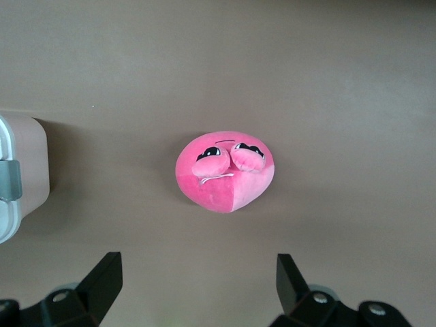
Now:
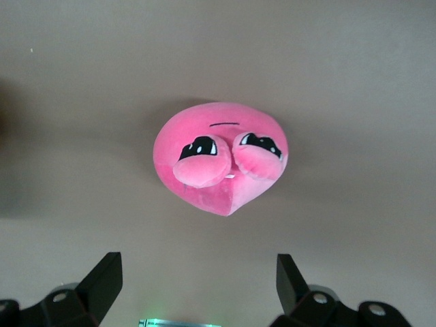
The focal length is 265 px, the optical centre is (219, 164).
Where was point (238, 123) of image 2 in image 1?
[234, 140]
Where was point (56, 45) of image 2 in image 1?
[108, 101]
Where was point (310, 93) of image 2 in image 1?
[287, 124]
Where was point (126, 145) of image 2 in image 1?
[153, 170]
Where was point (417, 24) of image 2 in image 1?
[355, 74]
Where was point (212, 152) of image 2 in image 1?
[217, 154]
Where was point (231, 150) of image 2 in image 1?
[229, 153]
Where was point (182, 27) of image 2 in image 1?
[193, 85]
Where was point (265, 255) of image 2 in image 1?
[269, 263]
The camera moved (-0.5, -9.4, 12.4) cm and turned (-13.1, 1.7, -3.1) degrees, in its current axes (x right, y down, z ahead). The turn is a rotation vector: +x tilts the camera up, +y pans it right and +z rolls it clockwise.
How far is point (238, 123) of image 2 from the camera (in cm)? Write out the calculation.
Match in image 1: (234, 140)
Lens distortion: small
Corrected for the turn = (234, 140) rotated by (13.1, -1.7, 3.1) degrees = (230, 77)
Parallax in y = 77 - 123 = -46 px
Pixels from centre = 77 - 164 = -87 px
Depth = (focal length × move down - pixels from centre × move ahead) / parallax = (265 × (-9.4) - (-87) × 12.4) / (-46) = (-2491 - (-1078.8)) / (-46) = -1412.2 / (-46) = 30.7 cm
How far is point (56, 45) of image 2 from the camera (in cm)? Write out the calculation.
Match in image 1: (108, 101)
Lens distortion: small
Corrected for the turn = (108, 101) rotated by (13.1, -1.7, 3.1) degrees = (94, 24)
Parallax in x = 94 - 56 = 38 px
Pixels from centre = 94 - 219 = -125 px
Depth = (focal length × move right - pixels from centre × move ahead) / parallax = (265 × (-0.5) - (-125) × 12.4) / 38 = (-132.5 - (-1550)) / 38 = 1417.5 / 38 = 37.3 cm
